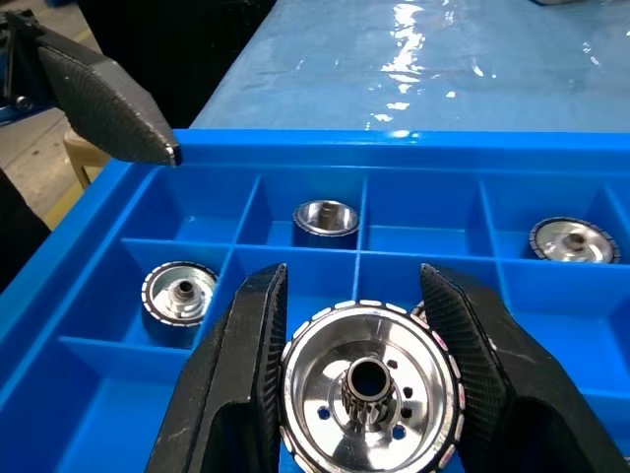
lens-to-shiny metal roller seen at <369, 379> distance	78 millimetres
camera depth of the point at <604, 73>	323 millimetres
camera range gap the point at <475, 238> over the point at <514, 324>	109 millimetres
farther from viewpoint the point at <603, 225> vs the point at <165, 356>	the point at <603, 225>
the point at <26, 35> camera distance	118 millimetres
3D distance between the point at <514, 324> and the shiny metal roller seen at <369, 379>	30 millimetres
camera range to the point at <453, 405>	72 millimetres
